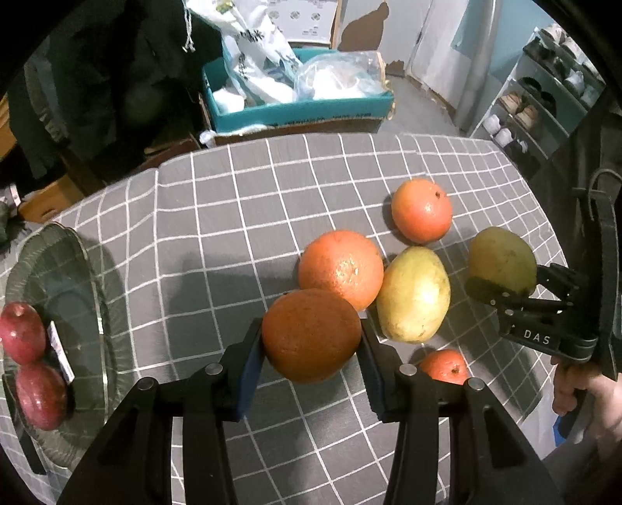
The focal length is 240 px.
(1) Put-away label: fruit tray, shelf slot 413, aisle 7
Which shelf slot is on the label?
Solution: The label gives shelf slot 413.
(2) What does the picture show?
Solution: A black gripper reaches over a table with a grey checked cloth and several fruits, while a second, hand-held gripper is at a greenish-brown fruit on the right.
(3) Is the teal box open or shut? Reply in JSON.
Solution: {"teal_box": "open"}
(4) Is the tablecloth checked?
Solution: Yes, it is.
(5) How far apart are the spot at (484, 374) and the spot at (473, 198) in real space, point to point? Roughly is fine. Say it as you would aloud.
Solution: twenty-four centimetres
